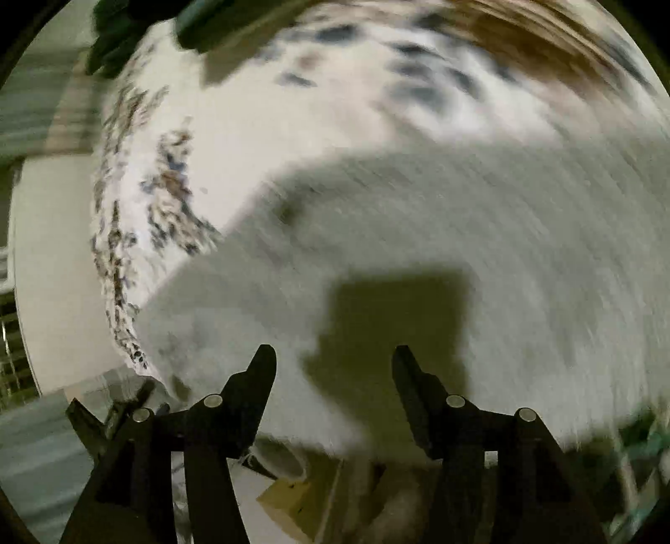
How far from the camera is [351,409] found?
0.526 ft

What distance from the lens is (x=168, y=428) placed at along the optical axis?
6.2 centimetres

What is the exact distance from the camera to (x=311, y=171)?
0.433 ft

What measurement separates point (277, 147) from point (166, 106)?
0.239m

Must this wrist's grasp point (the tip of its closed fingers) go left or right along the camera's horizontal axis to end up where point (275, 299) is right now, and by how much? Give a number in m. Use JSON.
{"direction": "left", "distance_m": 0.040}

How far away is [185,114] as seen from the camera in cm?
19.2

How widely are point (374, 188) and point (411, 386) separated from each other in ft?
0.292

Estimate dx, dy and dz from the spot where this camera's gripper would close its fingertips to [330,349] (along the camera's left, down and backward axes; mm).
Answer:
(3, 4, -27)

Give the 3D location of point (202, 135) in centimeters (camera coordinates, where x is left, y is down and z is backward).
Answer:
(11.7, -13.2, -17.9)

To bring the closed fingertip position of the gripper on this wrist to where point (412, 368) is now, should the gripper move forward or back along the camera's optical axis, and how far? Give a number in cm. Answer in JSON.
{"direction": "back", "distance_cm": 3.6}

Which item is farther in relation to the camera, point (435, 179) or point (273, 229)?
point (273, 229)

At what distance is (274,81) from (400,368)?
0.619 feet

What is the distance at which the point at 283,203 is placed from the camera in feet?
0.482

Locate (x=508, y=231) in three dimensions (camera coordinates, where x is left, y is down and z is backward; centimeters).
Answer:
(-7.5, -2.3, -9.0)

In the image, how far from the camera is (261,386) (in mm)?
90

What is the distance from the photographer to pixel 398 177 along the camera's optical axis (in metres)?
0.109

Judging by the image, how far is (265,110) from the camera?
141mm

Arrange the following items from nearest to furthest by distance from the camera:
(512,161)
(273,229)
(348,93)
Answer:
1. (512,161)
2. (348,93)
3. (273,229)

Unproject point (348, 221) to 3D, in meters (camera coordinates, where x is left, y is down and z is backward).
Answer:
(-0.007, -0.032, -0.129)

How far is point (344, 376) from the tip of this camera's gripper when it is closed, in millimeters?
34

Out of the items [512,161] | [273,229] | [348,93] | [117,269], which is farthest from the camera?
[117,269]

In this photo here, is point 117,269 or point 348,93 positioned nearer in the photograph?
point 348,93

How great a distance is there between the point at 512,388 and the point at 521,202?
0.094m

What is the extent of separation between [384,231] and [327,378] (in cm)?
10.1

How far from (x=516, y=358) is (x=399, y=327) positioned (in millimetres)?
65

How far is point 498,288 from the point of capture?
3.91 inches
